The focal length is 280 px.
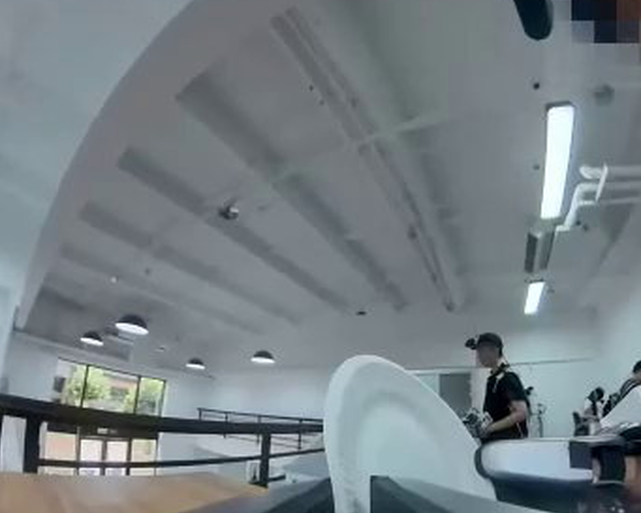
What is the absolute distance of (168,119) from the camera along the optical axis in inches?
115.82

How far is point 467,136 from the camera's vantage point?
2.504 meters

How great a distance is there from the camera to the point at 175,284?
6047 mm

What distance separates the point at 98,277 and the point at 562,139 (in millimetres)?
7577

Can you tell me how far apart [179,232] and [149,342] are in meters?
4.563

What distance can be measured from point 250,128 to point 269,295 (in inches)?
172.79

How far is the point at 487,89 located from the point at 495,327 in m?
4.738

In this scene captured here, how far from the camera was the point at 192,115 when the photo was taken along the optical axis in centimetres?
264.8

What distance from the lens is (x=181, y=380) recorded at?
303.38 inches

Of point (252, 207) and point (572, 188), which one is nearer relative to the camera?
point (572, 188)

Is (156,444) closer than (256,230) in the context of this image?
No

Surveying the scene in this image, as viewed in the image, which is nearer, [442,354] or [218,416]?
[442,354]

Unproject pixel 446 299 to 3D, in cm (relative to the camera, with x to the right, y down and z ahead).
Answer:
(244.7, 76.8, 519.6)

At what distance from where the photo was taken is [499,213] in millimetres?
3230

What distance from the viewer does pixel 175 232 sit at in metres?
4.536

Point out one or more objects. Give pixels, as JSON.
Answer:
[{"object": "container", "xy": [391, 423]}]

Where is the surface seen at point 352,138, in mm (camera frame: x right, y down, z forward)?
(270, -1084, 2618)

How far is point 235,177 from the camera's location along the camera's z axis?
12.100 feet
